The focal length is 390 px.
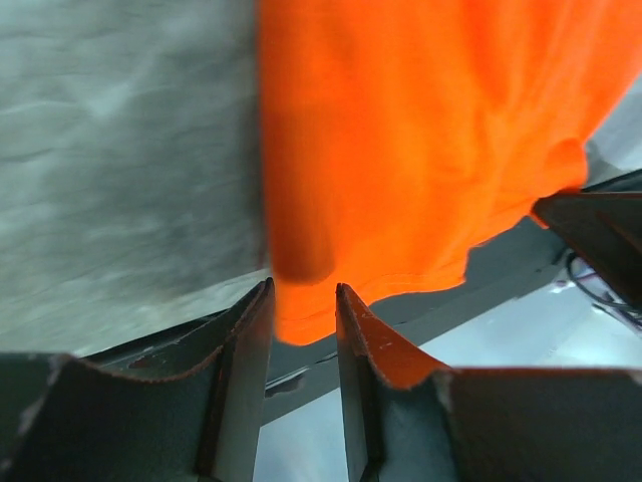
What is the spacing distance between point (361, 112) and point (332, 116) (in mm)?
12

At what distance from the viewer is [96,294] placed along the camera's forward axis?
12.7 cm

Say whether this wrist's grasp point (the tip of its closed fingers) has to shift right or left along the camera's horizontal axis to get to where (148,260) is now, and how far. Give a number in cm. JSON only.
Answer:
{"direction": "left", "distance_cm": 5.0}

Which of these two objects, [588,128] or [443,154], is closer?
[443,154]

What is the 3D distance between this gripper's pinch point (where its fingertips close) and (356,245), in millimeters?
36

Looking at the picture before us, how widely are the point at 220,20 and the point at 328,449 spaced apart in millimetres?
346

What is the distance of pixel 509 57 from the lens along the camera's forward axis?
146 millimetres

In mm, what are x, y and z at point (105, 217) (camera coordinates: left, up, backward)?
(61, 7, -112)

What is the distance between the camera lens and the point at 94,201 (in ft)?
0.35

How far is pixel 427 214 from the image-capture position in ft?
0.60

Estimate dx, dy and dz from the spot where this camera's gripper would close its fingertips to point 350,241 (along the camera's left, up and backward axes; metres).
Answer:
(-0.019, 0.019, -0.019)

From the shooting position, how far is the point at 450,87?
0.475ft

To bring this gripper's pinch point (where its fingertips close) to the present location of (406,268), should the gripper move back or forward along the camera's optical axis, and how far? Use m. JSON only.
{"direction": "forward", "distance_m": 0.050}

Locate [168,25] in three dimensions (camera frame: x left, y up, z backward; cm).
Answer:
(3.5, 5.0, -8.9)

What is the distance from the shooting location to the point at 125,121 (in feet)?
0.32

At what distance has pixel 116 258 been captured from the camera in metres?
0.12

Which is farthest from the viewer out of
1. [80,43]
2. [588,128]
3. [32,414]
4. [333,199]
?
[588,128]

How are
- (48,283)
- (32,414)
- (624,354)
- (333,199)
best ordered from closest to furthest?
(32,414) < (48,283) < (333,199) < (624,354)

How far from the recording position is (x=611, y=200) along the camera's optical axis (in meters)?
0.22

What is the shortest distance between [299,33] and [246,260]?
0.272 feet

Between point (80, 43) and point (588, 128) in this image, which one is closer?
point (80, 43)

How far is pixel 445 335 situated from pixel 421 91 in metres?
0.25

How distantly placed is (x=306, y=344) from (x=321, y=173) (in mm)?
97

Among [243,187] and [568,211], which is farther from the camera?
[568,211]

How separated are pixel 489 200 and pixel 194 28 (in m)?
0.16

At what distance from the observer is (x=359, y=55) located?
0.12 meters

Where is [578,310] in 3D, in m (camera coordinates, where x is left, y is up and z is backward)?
(-0.423, -0.110, -0.636)
